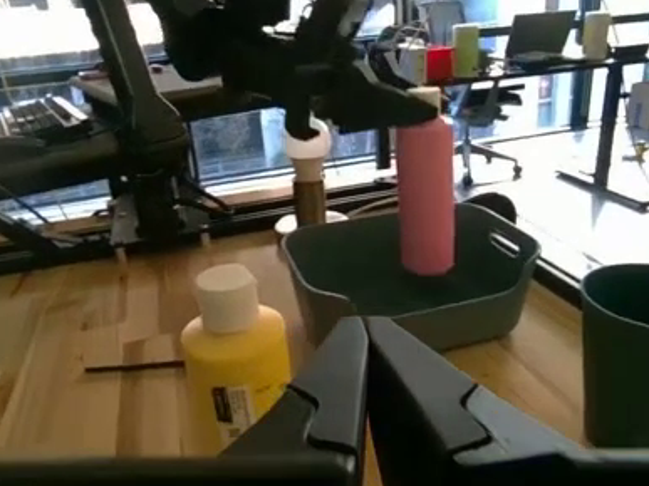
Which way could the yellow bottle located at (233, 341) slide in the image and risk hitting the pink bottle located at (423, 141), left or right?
Right
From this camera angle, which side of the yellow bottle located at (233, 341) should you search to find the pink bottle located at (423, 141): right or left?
Right
